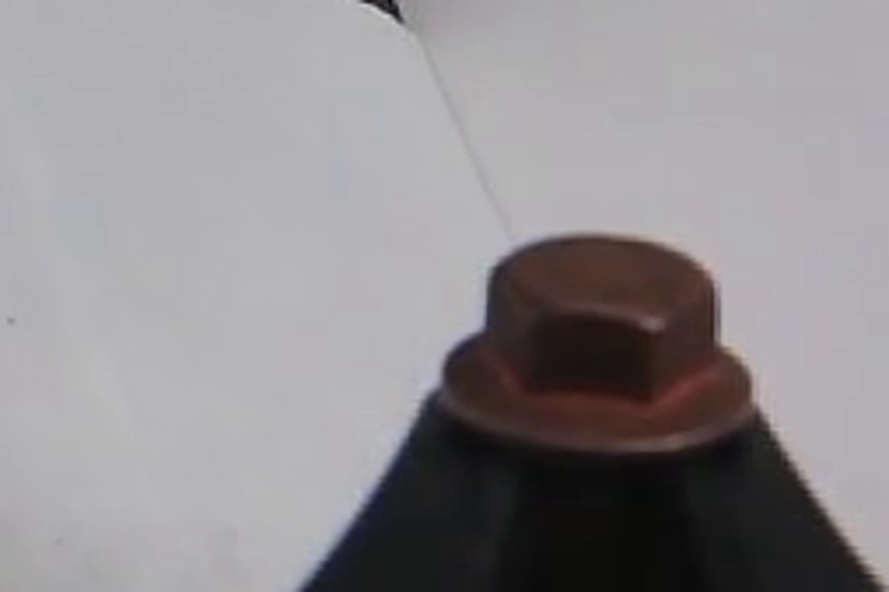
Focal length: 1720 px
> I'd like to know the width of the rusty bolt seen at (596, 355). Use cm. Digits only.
1.7
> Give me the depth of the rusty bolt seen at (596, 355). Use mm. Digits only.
108
